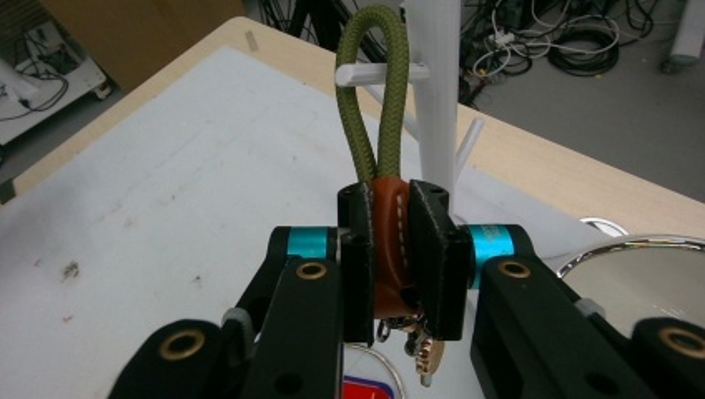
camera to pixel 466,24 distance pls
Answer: The depth is 140.8 cm.
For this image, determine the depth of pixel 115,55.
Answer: Depth: 161.8 cm.
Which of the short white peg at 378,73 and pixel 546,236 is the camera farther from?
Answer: Pixel 546,236 is deeper.
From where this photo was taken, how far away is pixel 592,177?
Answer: Roughly 33.1 cm from the viewpoint.
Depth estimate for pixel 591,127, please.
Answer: Pixel 591,127 sits about 109.7 cm away.
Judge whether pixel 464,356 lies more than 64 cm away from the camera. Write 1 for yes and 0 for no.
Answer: 0
